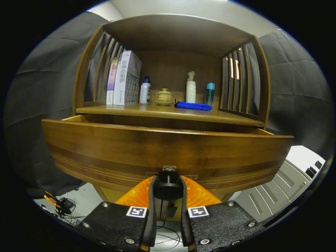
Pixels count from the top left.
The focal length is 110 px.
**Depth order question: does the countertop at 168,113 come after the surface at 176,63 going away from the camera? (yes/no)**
No.

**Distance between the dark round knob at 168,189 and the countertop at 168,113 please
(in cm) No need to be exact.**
Roughly 18 cm.

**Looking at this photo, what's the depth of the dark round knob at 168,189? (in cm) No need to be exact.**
12 cm.

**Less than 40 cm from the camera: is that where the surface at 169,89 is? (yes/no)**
No.

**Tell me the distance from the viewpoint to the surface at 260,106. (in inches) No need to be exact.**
About 10 in.

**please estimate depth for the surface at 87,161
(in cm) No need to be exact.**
The depth is 16 cm.

